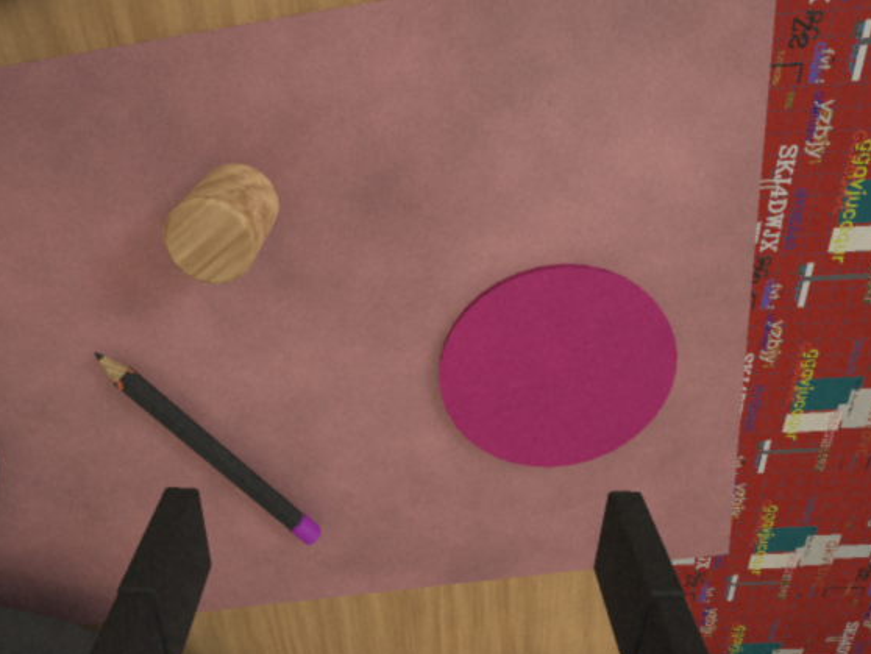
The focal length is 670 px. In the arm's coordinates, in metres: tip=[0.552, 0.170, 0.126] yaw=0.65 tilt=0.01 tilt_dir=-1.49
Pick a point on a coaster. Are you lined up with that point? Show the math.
Coaster: pixel (558, 366)
Where the gripper would land: (410, 258)
Offset right in the image ≈ 0.063 m
Offset up in the image ≈ -0.046 m
Image right, in the arm's axes = (cos(yaw), sin(yaw)) = (cos(0.65), sin(0.65)) = (0.796, 0.605)
Image up, in the arm's axes = (-sin(yaw), cos(yaw)) = (-0.605, 0.796)
Move = offset right × image right + offset up × image up = 0.063 × (0.796, 0.605) + (-0.046) × (-0.605, 0.796) = (0.078, 0.001) m
Target = tip + move = (0.552, 0.170) + (0.078, 0.001) = (0.630, 0.171) m
Length of the move = √(0.078² + 0.001²) = 0.078 m
Lined up (within 0.02 m)? 0.078 ≥ 0.02, so no
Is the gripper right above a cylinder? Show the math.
Cylinder: pixel (222, 223)
Where the gripper would land: (410, 258)
Offset right in the image ≈ -0.059 m
Offset up in the image ≈ 0.028 m
Image right, in the arm's axes = (cos(yaw), sin(yaw)) = (cos(0.65), sin(0.65)) = (0.796, 0.605)
Image up, in the arm's axes = (-sin(yaw), cos(yaw)) = (-0.605, 0.796)
Move = offset right × image right + offset up × image up = -0.059 × (0.796, 0.605) + 0.028 × (-0.605, 0.796) = (-0.064, -0.013) m
Target = tip + move = (0.552, 0.170) + (-0.064, -0.013) = (0.488, 0.157) m
Length of the move = √((-0.064)² + (-0.013)²) = 0.065 m
Lined up (within 0.02 m)? 0.065 ≥ 0.02, so no
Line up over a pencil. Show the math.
Pencil: pixel (209, 448)
Where the gripper would land: (410, 258)
Offset right in the image ≈ -0.087 m
Offset up in the image ≈ -0.088 m
Image right, in the arm's axes = (cos(yaw), sin(yaw)) = (cos(0.65), sin(0.65)) = (0.796, 0.605)
Image up, in the arm's axes = (-sin(yaw), cos(yaw)) = (-0.605, 0.796)
Move = offset right × image right + offset up × image up = -0.087 × (0.796, 0.605) + (-0.088) × (-0.605, 0.796) = (-0.016, -0.123) m
Target = tip + move = (0.552, 0.170) + (-0.016, -0.123) = (0.536, 0.047) m
Length of the move = √((-0.016)² + (-0.123)²) = 0.124 m
Already lined up (within 0.02 m)? 0.124 ≥ 0.02, so no
